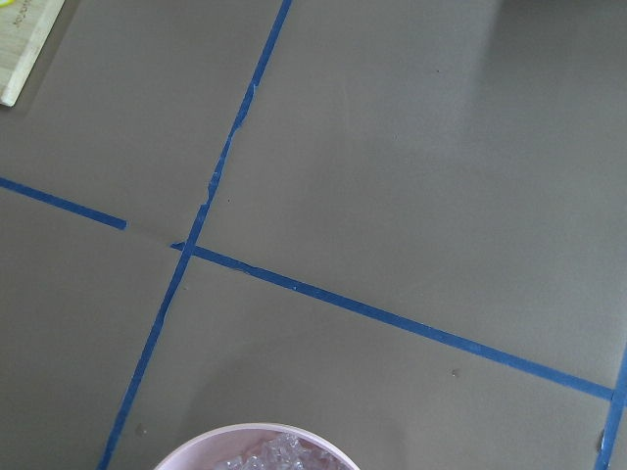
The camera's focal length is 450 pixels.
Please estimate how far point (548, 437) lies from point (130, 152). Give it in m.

0.47 m

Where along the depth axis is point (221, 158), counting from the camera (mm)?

459 mm

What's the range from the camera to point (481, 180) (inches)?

17 in

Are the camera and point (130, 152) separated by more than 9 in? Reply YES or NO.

YES

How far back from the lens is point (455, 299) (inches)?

16 in

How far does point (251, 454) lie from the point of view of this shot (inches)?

15 in

